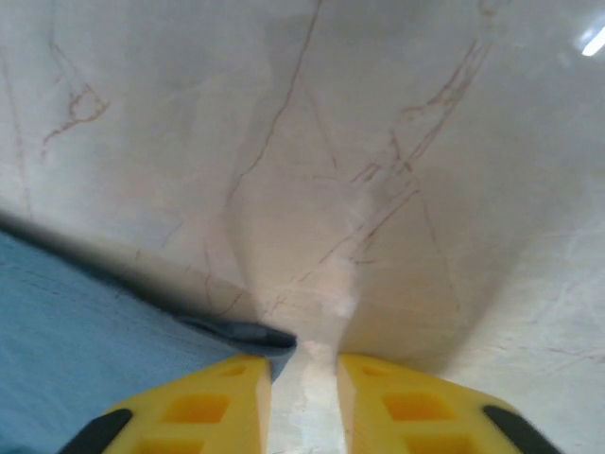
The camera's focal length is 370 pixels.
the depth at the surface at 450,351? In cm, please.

7.7 cm

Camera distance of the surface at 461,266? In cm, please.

6.2 cm

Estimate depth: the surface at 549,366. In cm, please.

7.4 cm

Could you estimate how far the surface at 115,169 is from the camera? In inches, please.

2.5 in

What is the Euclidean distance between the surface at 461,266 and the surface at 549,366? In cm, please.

3.4 cm

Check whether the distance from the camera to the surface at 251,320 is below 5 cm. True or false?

false

